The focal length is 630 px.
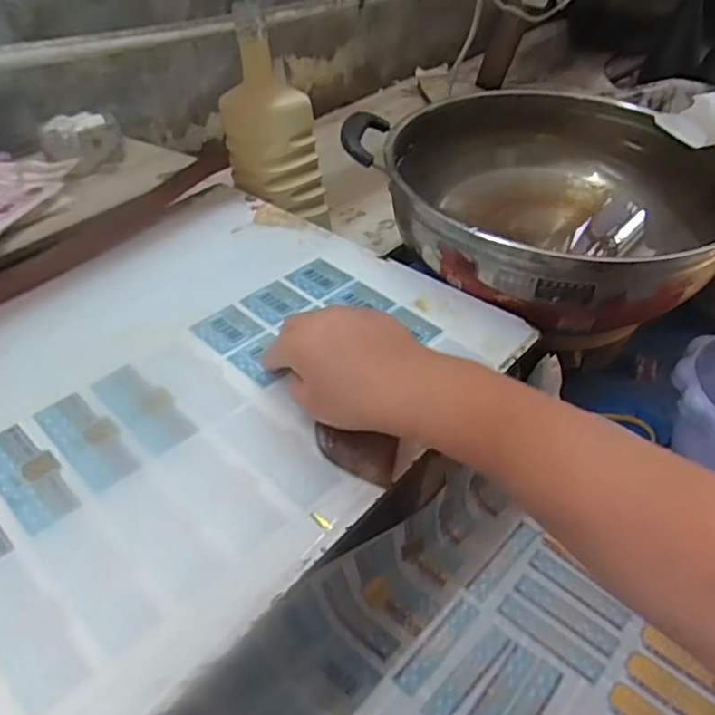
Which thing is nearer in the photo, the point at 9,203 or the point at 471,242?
the point at 471,242

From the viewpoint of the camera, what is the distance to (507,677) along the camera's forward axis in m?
0.426

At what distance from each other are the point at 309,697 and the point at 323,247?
0.381 meters

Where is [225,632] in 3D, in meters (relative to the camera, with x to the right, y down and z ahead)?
(-0.070, 0.147, 0.333)

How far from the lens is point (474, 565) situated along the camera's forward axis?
0.491 metres

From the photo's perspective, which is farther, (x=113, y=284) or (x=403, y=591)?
(x=113, y=284)

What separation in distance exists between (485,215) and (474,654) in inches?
16.46

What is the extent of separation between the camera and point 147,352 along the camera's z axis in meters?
0.501

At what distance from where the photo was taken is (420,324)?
514 millimetres

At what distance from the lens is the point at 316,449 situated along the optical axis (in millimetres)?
413

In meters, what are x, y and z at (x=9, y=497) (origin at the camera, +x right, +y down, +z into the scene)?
(-0.219, 0.089, 0.407)

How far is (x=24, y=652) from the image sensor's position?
335 mm

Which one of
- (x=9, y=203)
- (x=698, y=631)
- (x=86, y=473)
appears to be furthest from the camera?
(x=9, y=203)

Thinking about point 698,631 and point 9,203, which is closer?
point 698,631

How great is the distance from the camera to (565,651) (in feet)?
1.445

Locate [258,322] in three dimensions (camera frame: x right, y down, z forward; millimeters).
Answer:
(-80, -28, 523)

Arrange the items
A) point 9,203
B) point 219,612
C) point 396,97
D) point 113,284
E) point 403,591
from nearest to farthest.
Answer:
point 219,612
point 403,591
point 113,284
point 9,203
point 396,97

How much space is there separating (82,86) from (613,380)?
72.4cm

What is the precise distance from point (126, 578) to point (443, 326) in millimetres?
291

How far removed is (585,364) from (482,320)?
0.166 meters

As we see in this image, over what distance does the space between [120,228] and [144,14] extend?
0.358 meters

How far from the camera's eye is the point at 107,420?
453mm

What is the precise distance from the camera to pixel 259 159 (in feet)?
2.242
